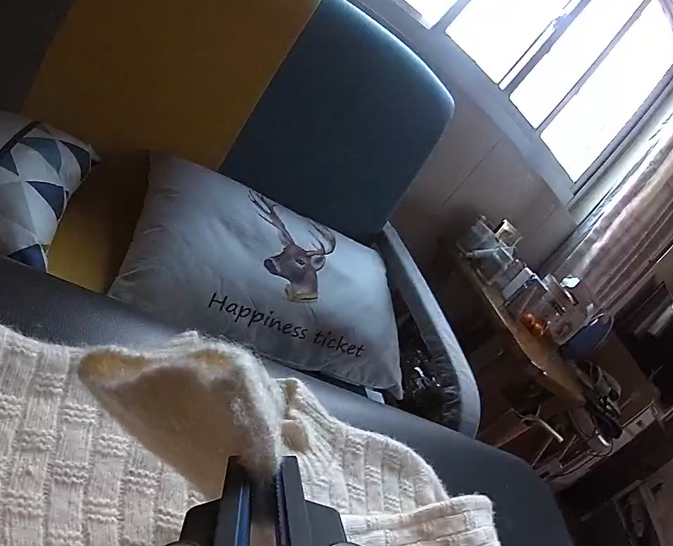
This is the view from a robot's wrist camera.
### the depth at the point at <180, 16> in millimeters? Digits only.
601

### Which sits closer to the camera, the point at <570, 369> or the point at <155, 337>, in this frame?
point at <155, 337>

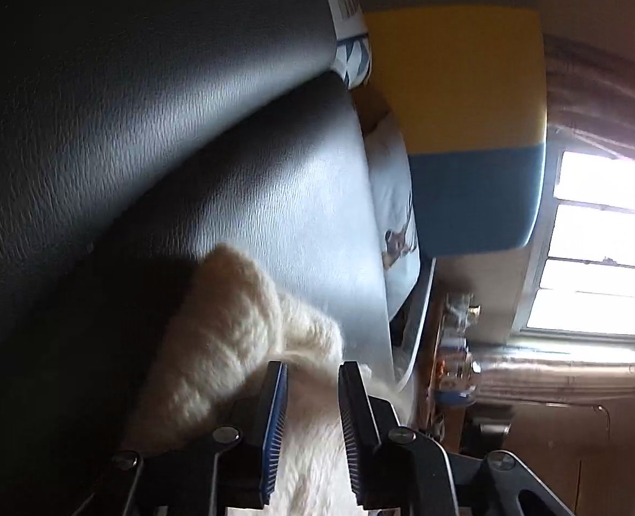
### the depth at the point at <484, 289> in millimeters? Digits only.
1413

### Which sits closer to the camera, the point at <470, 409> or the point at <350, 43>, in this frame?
point at <350, 43>

